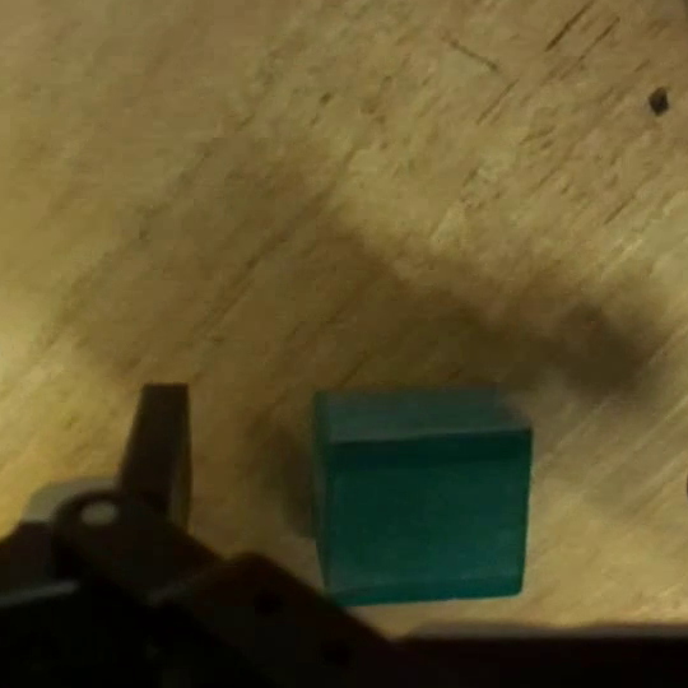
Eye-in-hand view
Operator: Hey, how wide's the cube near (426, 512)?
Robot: roughly 4.0 centimeters
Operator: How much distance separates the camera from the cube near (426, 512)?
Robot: Maybe 17.4 centimeters.
